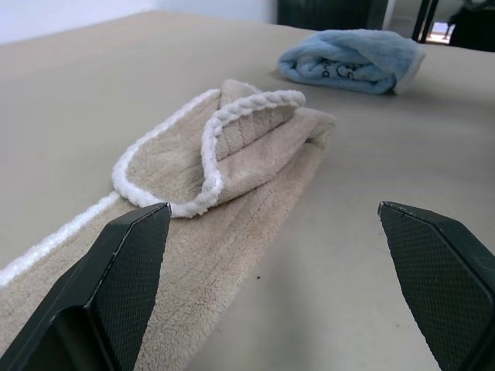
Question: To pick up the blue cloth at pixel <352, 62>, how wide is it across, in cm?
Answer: 6.7 centimetres

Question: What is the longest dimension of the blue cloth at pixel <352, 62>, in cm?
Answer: around 14.7 centimetres

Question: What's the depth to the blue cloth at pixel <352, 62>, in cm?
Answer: Close to 34.6 centimetres.

